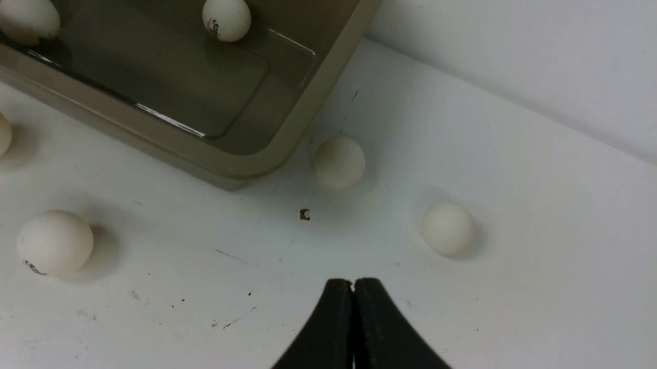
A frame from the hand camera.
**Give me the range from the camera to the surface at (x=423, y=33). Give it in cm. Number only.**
44.3

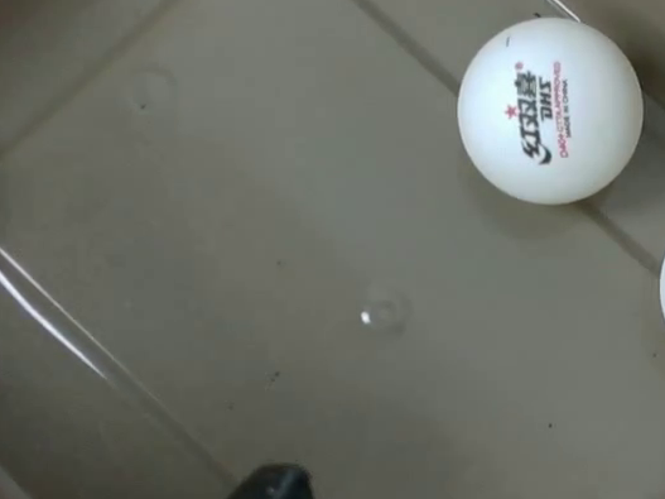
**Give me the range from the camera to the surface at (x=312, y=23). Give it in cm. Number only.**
27.7

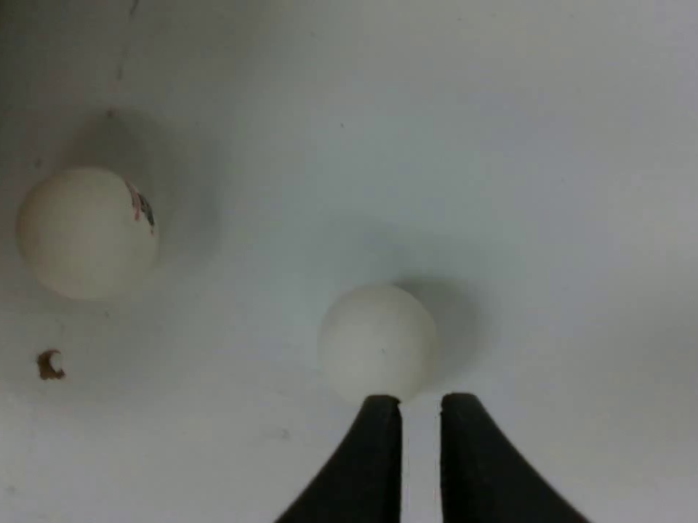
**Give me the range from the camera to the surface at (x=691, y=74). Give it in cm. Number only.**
25.5

